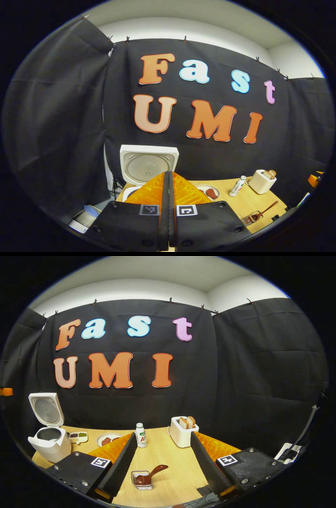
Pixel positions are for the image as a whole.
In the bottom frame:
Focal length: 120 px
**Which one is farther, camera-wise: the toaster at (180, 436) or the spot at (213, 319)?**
The spot at (213, 319).

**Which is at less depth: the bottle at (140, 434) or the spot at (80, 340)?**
The bottle at (140, 434).

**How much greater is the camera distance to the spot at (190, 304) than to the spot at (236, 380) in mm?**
217 mm.

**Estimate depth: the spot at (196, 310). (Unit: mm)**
1055 mm.

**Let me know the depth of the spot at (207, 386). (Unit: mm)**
1065 mm.

